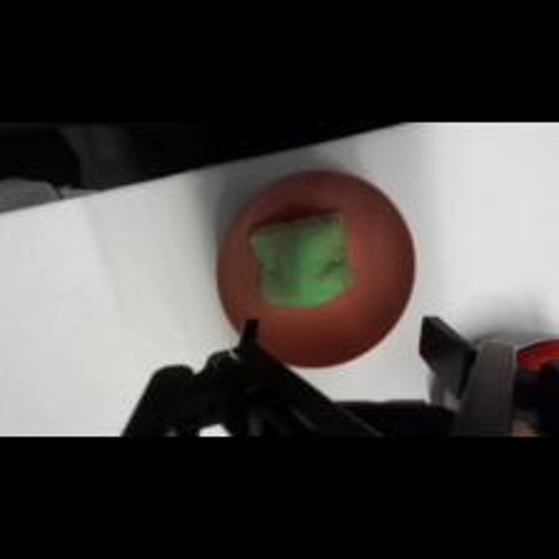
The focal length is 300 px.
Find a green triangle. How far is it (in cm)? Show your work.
Location: (300, 260)
Endpoints: (294, 219), (310, 305)
Size in the image = sqrt((310 - 294)^2 + (305 - 219)^2) = 87 px
Physical size: about 8.3 cm
Depth = focal length * physical size / size in the image = 300 * 8.3 / 87 = 28.6 cm
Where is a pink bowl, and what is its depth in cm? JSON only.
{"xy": [375, 318], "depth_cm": 29.3}
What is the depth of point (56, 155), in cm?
95.5
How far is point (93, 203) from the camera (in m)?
0.287
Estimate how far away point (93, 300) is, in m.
0.306
